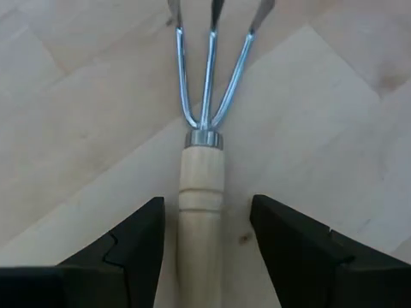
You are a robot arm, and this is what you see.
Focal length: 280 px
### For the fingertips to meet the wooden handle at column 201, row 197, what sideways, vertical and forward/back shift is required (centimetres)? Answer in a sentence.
Move the gripper 0.3 centimetres to the left, 0.9 centimetres up and 1.1 centimetres back.

